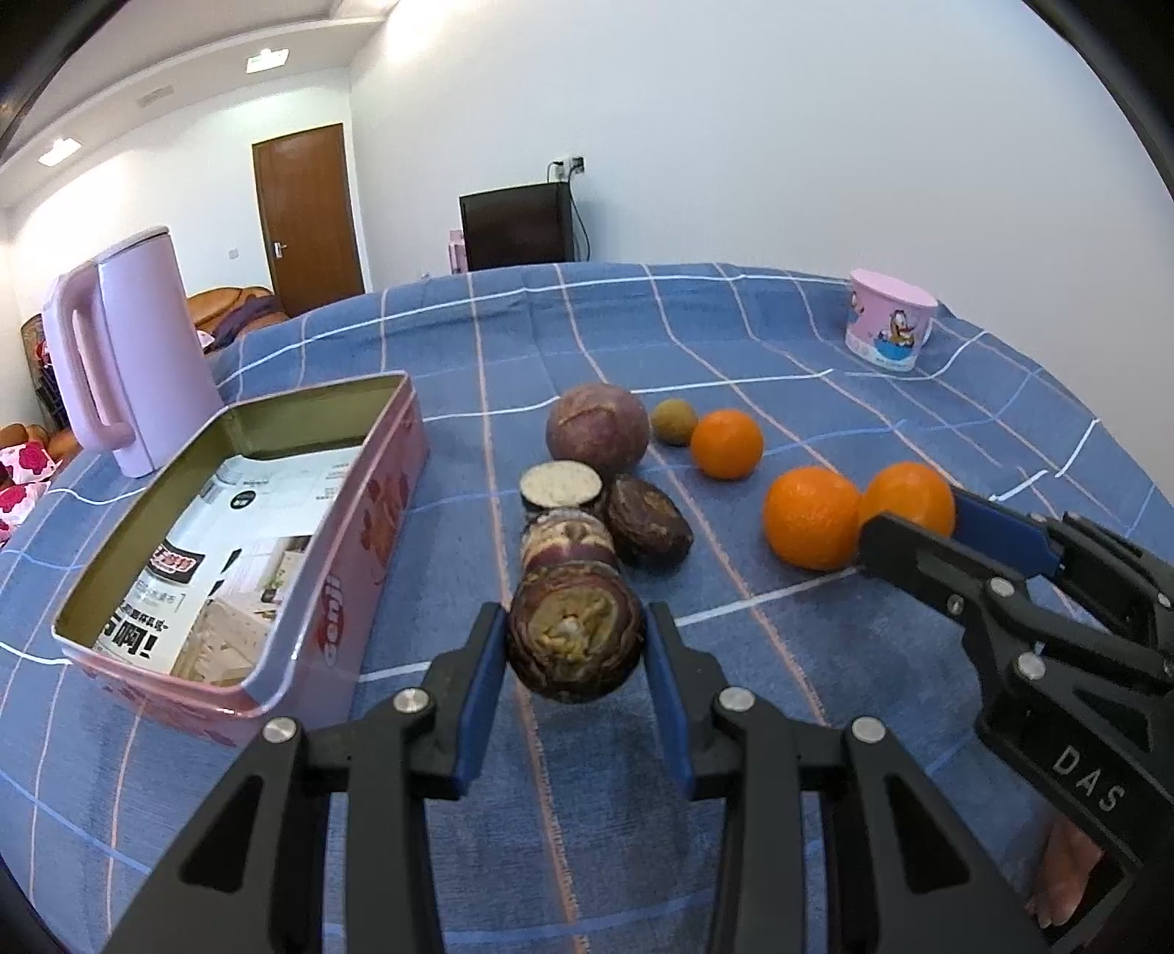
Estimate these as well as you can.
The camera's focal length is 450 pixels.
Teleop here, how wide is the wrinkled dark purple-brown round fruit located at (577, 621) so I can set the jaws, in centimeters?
Approximately 3.3 centimeters.

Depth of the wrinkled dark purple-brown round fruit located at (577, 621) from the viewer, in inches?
Depth: 4.1 inches.

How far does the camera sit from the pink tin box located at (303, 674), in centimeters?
Its depth is about 10.4 centimeters.

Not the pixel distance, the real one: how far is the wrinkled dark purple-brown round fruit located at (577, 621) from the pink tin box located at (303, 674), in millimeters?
I get 80 millimeters.

